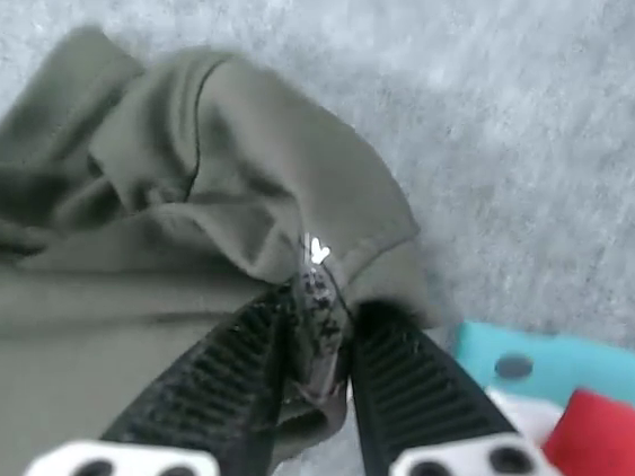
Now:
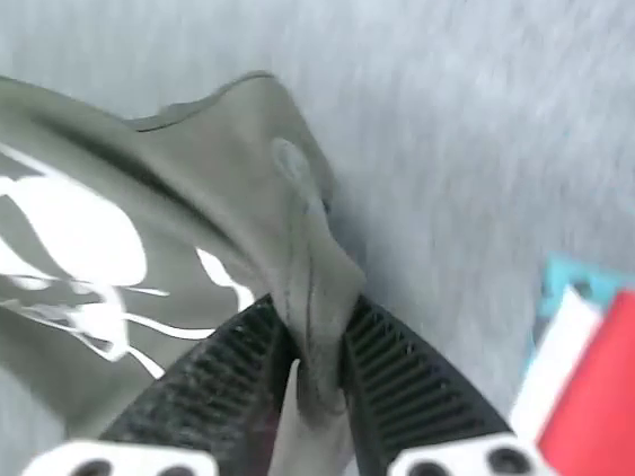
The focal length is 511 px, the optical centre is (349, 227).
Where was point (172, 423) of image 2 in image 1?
on the gripper
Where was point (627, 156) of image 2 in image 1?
[590, 147]
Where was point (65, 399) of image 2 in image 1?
out of view
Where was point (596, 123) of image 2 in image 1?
[536, 93]
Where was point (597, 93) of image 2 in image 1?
[537, 38]
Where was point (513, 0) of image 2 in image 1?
out of view
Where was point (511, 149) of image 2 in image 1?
[393, 147]
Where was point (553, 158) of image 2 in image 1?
[464, 158]
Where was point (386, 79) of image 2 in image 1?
[159, 31]
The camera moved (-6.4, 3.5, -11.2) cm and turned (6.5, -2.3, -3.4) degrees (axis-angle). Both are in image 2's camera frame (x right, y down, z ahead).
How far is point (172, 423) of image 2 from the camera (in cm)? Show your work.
In image 1: it moves with the camera, so can't triangulate
Estimated depth: about 8.3 cm
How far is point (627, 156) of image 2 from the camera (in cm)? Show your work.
In image 1: (590, 147)
Lens distortion: small
With the camera's turn undone = (590, 147) rotated by (-6.5, 2.3, 3.4) degrees = (616, 220)
Parallax in y = 220 - 156 = 64 px
Pixels from centre = 220 - 227 = -7 px
Depth = (focal length * move down - pixels from centre * move ahead) / parallax = (511 * 3.5 - (-7) * (-11.2)) / 64 = (1788.5 - 78.4) / 64 = 1710.1 / 64 = 26.7 cm
